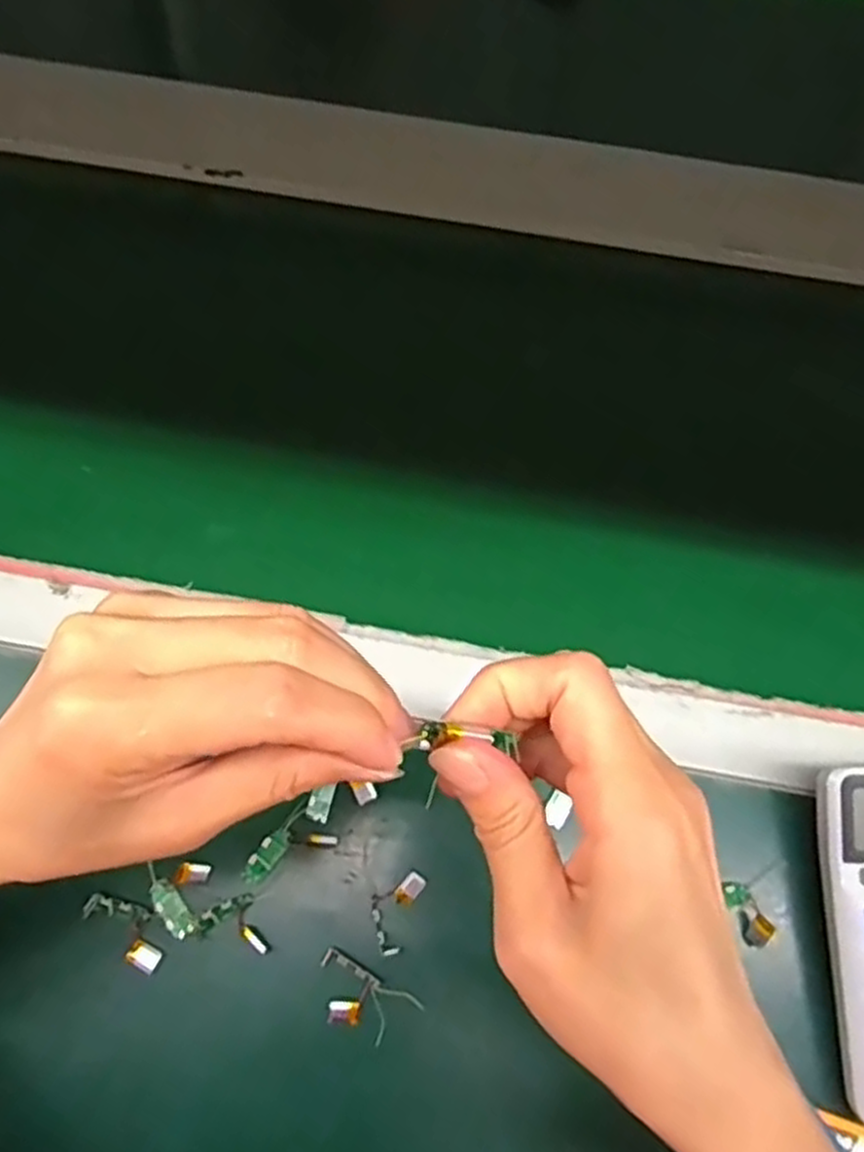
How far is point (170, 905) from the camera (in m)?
0.375
